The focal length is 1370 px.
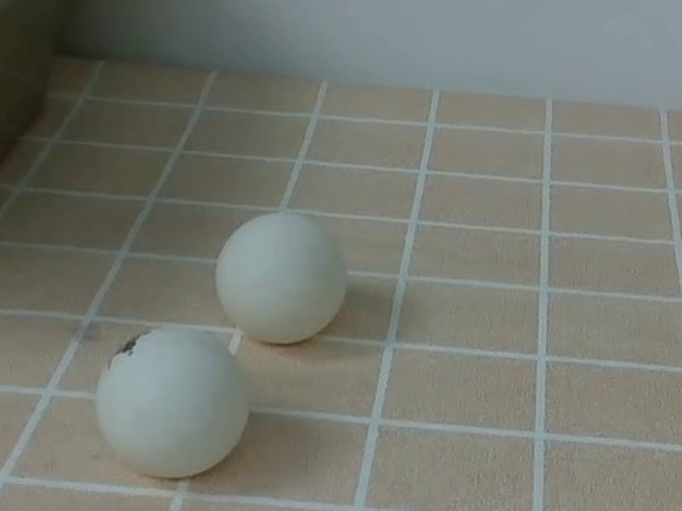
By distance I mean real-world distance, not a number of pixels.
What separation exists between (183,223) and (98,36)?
15.7 cm

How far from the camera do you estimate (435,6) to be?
58.3 cm

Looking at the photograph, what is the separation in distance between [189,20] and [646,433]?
30.4cm

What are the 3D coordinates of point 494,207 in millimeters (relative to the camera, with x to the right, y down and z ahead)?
(57, -18, 509)

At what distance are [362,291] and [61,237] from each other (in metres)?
0.11

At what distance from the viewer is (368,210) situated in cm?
50.5

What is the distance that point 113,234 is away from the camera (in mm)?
486

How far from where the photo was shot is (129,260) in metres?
0.47

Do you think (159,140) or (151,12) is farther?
(151,12)

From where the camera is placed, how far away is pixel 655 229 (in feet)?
1.63

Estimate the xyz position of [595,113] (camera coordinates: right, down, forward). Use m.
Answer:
(0.108, -0.060, 0.579)

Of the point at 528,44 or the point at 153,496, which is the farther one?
the point at 528,44

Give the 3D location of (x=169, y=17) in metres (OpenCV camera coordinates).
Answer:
(-0.074, -0.103, 0.606)

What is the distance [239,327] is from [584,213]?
15.3 centimetres

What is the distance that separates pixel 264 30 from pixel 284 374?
0.23 meters

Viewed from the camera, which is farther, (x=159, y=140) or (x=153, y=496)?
(x=159, y=140)

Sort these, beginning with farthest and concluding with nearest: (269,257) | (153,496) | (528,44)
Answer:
(528,44)
(269,257)
(153,496)

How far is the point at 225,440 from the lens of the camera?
0.36 m

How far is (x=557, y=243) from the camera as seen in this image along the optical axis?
1.594 ft

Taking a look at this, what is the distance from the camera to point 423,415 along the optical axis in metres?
0.40

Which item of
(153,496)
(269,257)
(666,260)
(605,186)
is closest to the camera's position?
(153,496)

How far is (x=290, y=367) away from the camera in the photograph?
41.9 cm

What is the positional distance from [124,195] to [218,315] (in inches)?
3.47
